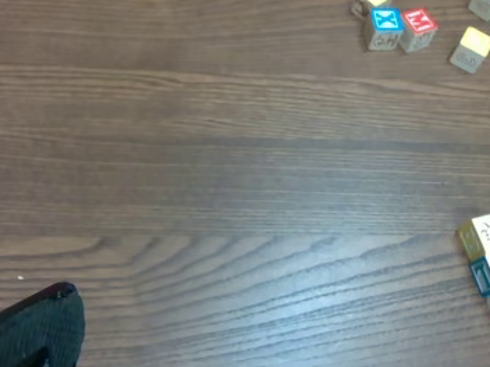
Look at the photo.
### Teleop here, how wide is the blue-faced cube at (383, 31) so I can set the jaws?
roughly 3.8 centimetres

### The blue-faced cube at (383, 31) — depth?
roughly 45.3 centimetres

